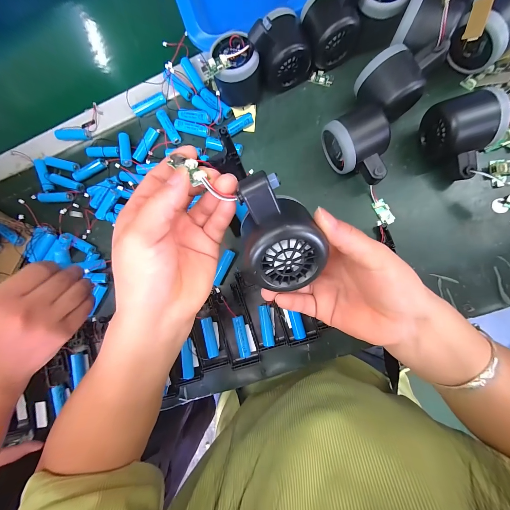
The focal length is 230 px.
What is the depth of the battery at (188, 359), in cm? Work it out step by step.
Endpoints: (186, 340), (189, 380)
Physical size ≈ 5.2 cm
Size in pixels = √((189 − 186)² + (380 − 340)²) = 40 px
Distance from the camera = focal length × physical size / size in pixels = 230 × 5.2 / 40 = 29.9 cm
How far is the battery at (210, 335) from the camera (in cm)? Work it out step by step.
Endpoints: (206, 317), (214, 357)
Physical size ≈ 5.3 cm
Size in pixels = √((214 − 206)² + (357 − 317)²) = 41 px
Distance from the camera = focal length × physical size / size in pixels = 230 × 5.3 / 41 = 29.7 cm
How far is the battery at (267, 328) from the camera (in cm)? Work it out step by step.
Endpoints: (264, 304), (269, 347)
Physical size ≈ 5.4 cm
Size in pixels = √((269 − 264)² + (347 − 304)²) = 43 px
Distance from the camera = focal length × physical size / size in pixels = 230 × 5.4 / 43 = 28.9 cm
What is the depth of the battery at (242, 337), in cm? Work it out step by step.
Endpoints: (236, 316), (246, 358)
Physical size ≈ 5.4 cm
Size in pixels = √((246 − 236)² + (358 − 316)²) = 43 px
Distance from the camera = focal length × physical size / size in pixels = 230 × 5.4 / 43 = 28.9 cm
